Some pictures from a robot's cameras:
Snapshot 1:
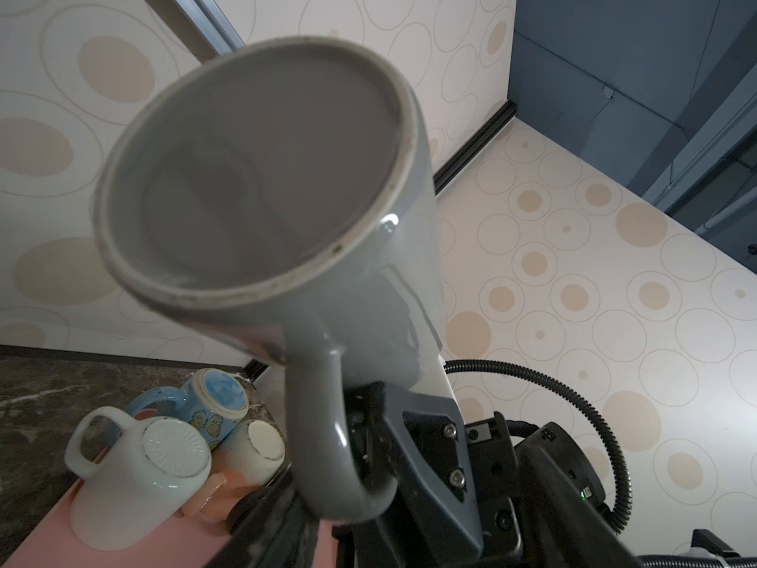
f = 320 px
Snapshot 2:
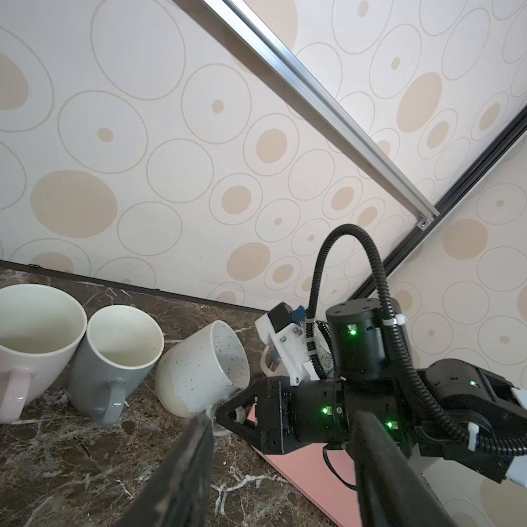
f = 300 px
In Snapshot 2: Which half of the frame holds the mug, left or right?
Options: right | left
left
